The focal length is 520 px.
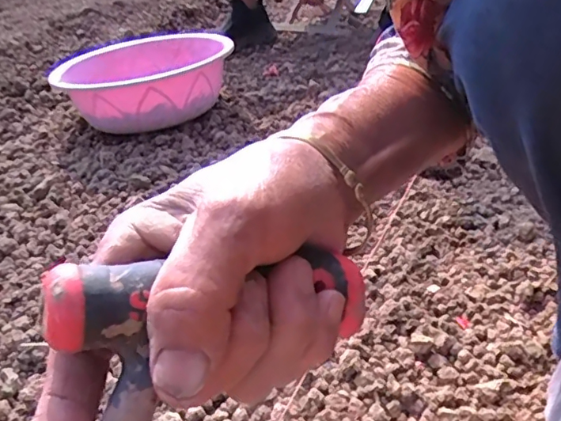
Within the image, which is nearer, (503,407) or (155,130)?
(503,407)

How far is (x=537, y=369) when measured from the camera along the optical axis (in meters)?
0.52

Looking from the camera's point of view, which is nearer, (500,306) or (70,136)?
(500,306)

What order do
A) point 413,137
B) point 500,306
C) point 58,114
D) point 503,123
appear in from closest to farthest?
point 503,123
point 413,137
point 500,306
point 58,114

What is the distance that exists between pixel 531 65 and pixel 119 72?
102.2cm

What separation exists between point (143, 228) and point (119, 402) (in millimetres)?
57

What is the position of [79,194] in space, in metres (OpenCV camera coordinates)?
(-0.337, -0.027, 0.858)

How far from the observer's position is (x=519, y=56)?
21.0 cm

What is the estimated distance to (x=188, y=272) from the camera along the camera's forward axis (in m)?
0.15

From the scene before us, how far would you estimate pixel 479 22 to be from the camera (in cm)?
21.9

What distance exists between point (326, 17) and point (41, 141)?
3.353ft

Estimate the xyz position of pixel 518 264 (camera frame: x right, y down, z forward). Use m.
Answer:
(0.281, 0.064, 0.636)

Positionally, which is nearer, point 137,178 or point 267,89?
point 137,178

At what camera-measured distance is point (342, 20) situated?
1.63 metres

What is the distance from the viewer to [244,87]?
1.22 m

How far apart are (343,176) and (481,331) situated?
417 mm

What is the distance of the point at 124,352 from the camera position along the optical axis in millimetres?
164

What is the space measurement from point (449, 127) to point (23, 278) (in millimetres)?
581

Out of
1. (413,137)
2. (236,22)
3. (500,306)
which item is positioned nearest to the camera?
(413,137)

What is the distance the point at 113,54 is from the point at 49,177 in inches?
14.89

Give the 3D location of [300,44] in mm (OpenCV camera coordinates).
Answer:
(54, -464, 1471)

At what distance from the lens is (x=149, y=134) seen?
1.00 metres

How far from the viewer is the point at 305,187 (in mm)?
182
